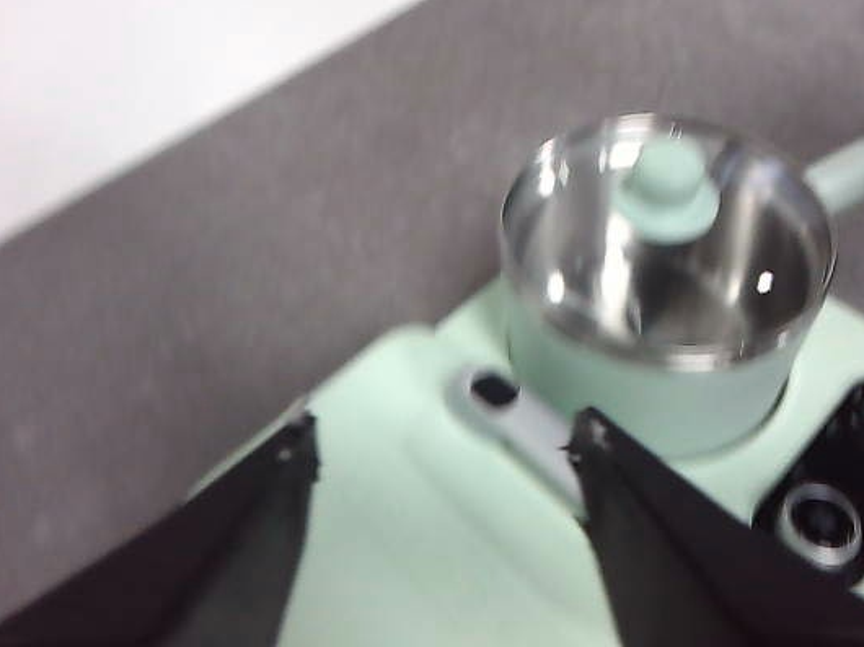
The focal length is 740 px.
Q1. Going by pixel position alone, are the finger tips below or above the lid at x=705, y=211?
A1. below

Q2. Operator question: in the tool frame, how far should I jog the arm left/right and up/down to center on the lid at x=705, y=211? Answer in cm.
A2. 11.8 centimetres right, 3.0 centimetres down

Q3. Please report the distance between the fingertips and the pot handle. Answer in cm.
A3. 38.6 centimetres

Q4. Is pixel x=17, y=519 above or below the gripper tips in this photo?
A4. below

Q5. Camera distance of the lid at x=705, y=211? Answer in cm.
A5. 34.4 centimetres

